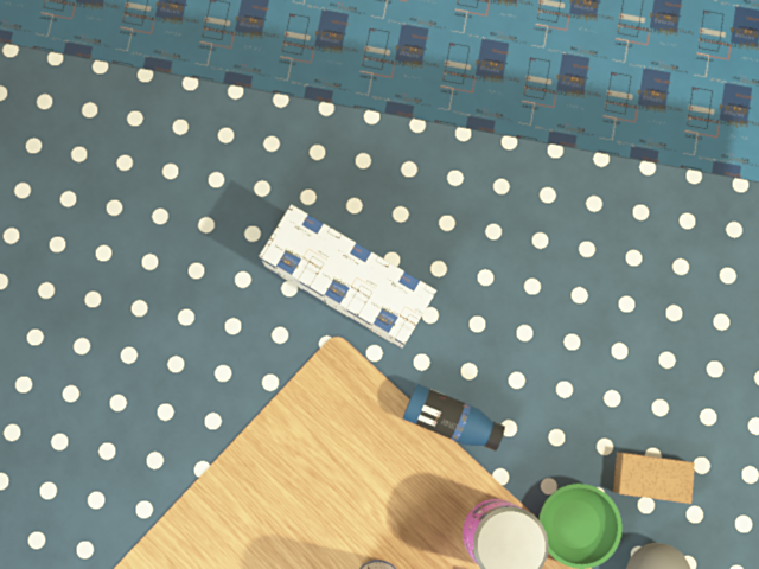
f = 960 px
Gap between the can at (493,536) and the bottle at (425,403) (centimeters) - 5.1 cm
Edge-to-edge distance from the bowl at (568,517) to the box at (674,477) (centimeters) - 1.0 cm
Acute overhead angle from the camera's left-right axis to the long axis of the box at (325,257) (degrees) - 31°
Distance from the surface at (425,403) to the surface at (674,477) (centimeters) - 28.0 cm
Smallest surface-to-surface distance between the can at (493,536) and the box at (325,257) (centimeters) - 18.8 cm
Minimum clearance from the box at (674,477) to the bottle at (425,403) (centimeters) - 13.0 cm
